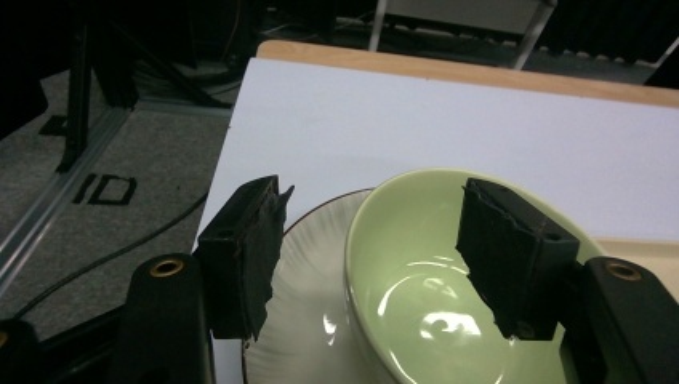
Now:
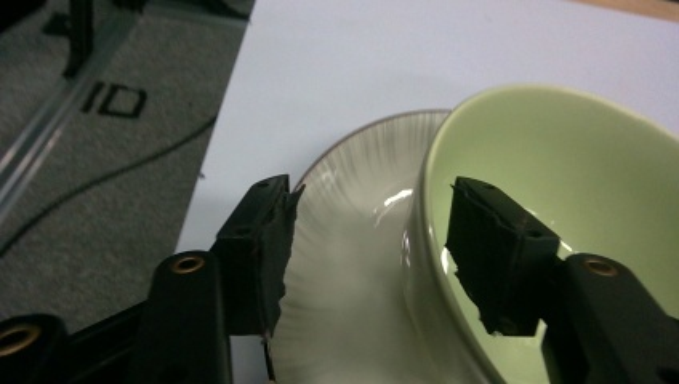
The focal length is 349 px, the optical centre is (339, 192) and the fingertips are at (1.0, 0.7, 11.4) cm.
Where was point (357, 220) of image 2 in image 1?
[320, 281]
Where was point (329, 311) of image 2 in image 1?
[298, 355]
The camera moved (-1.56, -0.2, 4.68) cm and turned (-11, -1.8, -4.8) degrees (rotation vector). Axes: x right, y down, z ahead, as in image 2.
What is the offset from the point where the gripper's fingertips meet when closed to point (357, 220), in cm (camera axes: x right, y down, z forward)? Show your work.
Same point in image 1: (320, 281)
Lens distortion: small
Corrected for the turn = (320, 281) rotated by (11, 1.8, 4.8) degrees = (327, 211)
Parallax in x = 327 - 357 = -30 px
Pixels from centre = 327 - 339 = -12 px
Depth = (focal length × move right - pixels from centre × move ahead) / parallax = (349 × (-1.56) - (-12) × 4.68) / (-30) = (-544.44 - (-56.16)) / (-30) = -488.28 / (-30) = 16.3 cm
Right of the camera = (x - centre x) × depth / focal length = (357 - 339) × 16.3 / 349 = 0.8 cm
Down from the camera = (y - centre y) × depth / focal length = (220 - 192) × 16.3 / 349 = 1.3 cm
From the fingertips = (right, down, depth) - fingertips = (0.8, 1.3, 16.3) - (1.0, 0.7, 11.4) = (-0.2, 0.6, 4.9) cm
Would the fingertips close on that exact spot? no
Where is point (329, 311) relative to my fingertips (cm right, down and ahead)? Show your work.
Same point in image 1: (298, 355)
Lens distortion: small
Corrected for the turn = (298, 355) rotated by (11, 1.8, 4.8) degrees = (302, 276)
Parallax in y = 276 - 311 = -35 px
Pixels from centre = 276 - 192 = 84 px
Depth = (focal length × move down - pixels from centre × move ahead) / parallax = (349 × (-0.2) - 84 × 4.68) / (-35) = (-69.8 - 393.12) / (-35) = -462.92 / (-35) = 13.2 cm
Right of the camera = (x - centre x) × depth / focal length = (329 - 339) × 13.2 / 349 = -0.4 cm
Down from the camera = (y - centre y) × depth / focal length = (311 - 192) × 13.2 / 349 = 4.5 cm
From the fingertips = (right, down, depth) - fingertips = (-0.4, 4.5, 13.2) - (1.0, 0.7, 11.4) = (-1.4, 3.8, 1.8) cm
Would the fingertips close on that exact spot? no
